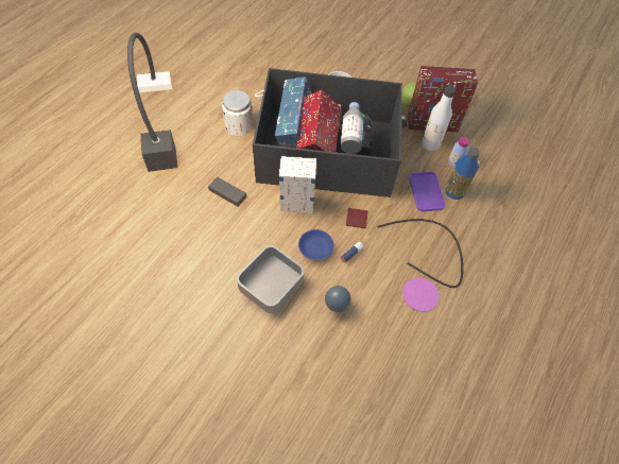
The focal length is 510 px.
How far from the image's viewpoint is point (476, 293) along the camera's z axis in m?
1.36

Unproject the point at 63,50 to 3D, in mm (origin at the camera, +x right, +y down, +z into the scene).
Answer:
(-832, -616, 1774)

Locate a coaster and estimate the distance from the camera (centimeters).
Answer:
(420, 294), 134.8 centimeters

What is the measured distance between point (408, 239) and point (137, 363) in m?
0.77

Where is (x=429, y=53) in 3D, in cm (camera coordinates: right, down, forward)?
(43.7, -65.0, 184.6)

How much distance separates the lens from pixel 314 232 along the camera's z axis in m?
1.42

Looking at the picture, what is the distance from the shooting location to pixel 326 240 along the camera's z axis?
1.42 m

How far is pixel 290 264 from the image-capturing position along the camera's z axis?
4.477 ft

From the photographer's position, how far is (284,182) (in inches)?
53.14

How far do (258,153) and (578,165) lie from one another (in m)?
1.01

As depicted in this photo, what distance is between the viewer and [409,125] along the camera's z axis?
5.388ft

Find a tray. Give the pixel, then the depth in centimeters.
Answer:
[427,191], 152.3 centimeters

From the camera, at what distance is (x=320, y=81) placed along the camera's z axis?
1542 millimetres

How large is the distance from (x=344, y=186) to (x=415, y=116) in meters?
0.34

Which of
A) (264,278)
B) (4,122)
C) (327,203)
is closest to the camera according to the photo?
(264,278)

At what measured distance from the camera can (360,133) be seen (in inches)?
55.63

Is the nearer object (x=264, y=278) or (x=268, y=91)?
(x=264, y=278)

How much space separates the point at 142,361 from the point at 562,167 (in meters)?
1.35

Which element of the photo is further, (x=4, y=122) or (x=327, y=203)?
(x=4, y=122)
